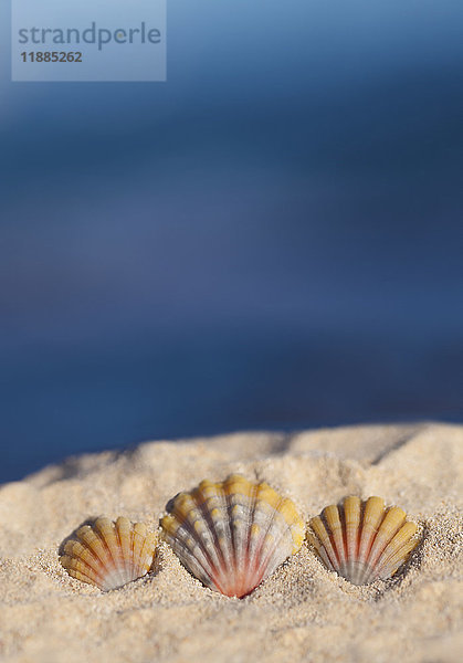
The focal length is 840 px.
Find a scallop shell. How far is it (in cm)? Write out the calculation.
Position in the image: (232, 533)
Endpoints: (162, 529), (303, 535)
Size in pixels = √((303 - 162)² + (535 - 529)²) = 141 px
True size ≈ 3.5 cm
Distance = focal length × true size / size in pixels = 840 × 3.5 / 141 = 20.9 cm
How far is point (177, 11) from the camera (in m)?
0.229
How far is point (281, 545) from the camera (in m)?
0.207
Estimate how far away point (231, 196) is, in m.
0.246
